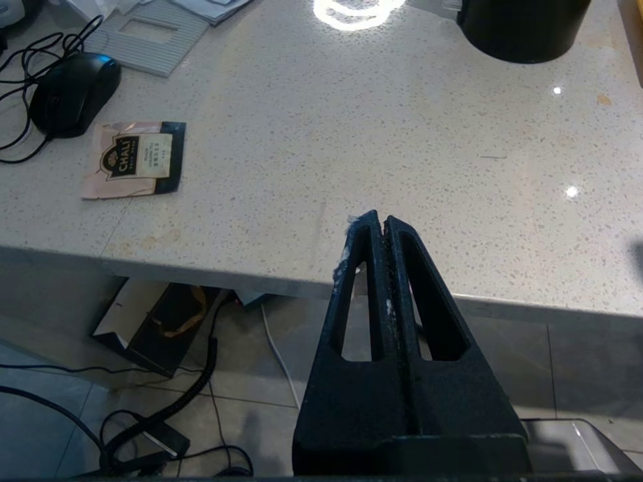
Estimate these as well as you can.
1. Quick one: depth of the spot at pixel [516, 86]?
The z-distance from the camera to the spot at pixel [516, 86] is 46.7 cm.
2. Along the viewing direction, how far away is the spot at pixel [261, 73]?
In camera coordinates, the spot at pixel [261, 73] has a depth of 49.2 cm.
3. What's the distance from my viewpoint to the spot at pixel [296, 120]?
The depth of the spot at pixel [296, 120] is 45.4 cm.
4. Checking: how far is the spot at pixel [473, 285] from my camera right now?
The spot at pixel [473, 285] appears at a camera distance of 35.1 cm.
